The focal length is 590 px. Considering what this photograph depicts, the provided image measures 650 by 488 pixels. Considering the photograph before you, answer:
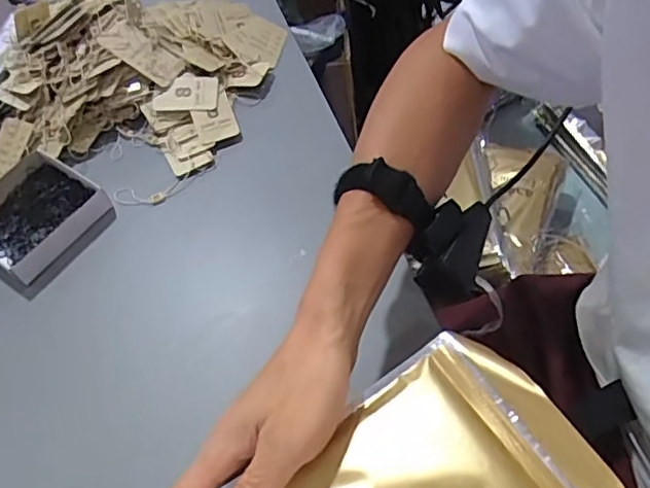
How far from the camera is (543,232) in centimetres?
117.7

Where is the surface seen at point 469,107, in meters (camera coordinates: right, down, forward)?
(0.099, -0.093, 0.410)

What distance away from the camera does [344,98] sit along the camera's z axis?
919 millimetres

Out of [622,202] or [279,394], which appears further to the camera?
[622,202]

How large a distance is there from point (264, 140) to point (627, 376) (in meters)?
0.393

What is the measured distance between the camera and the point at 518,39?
347mm

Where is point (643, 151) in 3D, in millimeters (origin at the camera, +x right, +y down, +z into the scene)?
(171, -49, 323)

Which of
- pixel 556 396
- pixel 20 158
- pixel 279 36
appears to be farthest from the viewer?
pixel 279 36

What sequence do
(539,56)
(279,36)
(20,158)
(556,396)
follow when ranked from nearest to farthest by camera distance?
(539,56), (556,396), (20,158), (279,36)

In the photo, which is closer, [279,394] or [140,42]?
[279,394]

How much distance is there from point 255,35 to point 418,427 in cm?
47.9

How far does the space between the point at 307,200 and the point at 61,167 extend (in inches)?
10.53

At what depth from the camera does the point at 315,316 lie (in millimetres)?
328

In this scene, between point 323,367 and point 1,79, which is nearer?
point 323,367

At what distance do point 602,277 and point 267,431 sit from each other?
353mm

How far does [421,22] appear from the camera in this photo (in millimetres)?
1440

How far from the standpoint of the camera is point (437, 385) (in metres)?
0.328

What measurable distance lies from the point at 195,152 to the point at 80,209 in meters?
0.119

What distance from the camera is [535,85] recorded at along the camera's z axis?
0.380m

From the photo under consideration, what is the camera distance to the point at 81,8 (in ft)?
2.040

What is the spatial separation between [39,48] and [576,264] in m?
0.997

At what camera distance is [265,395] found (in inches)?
12.17

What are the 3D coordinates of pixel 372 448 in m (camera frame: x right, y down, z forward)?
(0.025, 0.108, 0.314)
